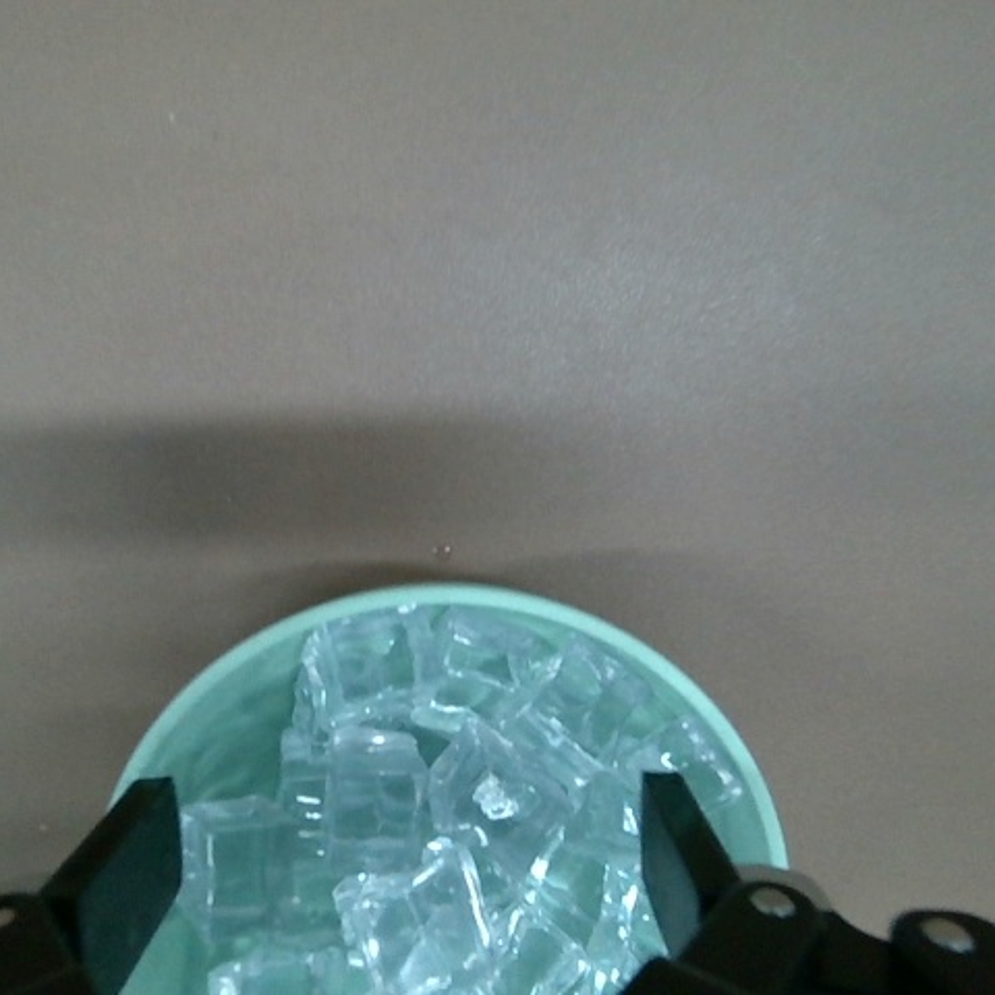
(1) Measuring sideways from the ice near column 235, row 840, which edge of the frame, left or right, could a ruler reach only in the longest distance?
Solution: right
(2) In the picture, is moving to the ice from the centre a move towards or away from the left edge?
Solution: towards
